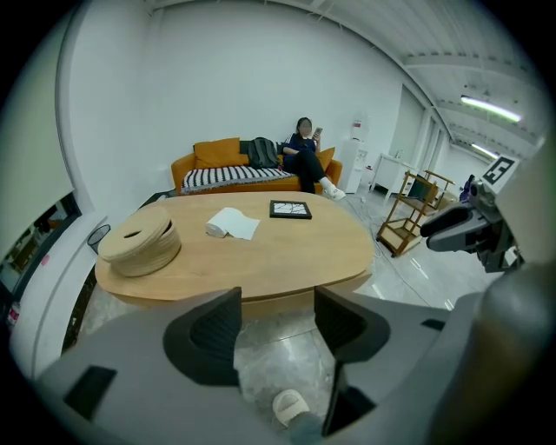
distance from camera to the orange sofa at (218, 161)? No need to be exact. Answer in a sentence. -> The orange sofa at (218, 161) is at a depth of 1254 millimeters.
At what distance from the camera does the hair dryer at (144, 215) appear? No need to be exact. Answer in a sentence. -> I can't tell, because I don't see any hair dryer.
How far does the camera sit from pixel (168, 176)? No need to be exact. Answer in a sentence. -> The distance between the lens and pixel (168, 176) is 1318 millimeters.
